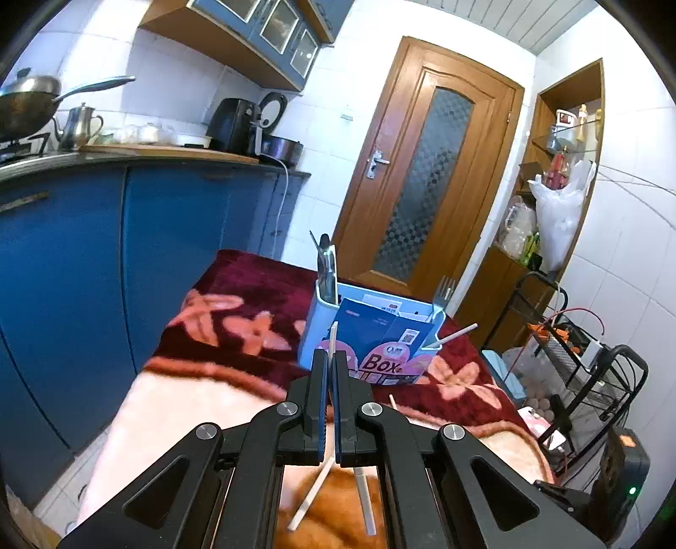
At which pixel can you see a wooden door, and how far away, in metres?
(423, 169), 1.375 metres

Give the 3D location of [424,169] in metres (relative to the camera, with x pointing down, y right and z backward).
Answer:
(-0.712, 0.553, -1.373)

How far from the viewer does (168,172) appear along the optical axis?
21.06 inches

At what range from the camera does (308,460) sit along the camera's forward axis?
2.54 inches

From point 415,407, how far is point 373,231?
4.466 ft

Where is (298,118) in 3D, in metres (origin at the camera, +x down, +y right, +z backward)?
(-1.097, -0.214, -1.412)

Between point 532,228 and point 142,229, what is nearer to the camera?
point 142,229

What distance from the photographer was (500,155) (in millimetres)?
1212

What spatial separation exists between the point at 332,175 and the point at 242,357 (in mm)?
1450

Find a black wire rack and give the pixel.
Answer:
[592, 389]

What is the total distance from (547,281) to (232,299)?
81.7 cm

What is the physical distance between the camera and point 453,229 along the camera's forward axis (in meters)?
1.462

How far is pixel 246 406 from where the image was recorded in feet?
0.815

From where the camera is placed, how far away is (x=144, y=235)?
0.547 meters

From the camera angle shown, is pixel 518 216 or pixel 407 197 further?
pixel 407 197

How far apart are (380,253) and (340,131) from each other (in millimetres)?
822

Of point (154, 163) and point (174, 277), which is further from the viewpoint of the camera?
point (174, 277)

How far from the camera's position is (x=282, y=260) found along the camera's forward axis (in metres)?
1.791

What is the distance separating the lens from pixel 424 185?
55.46 inches
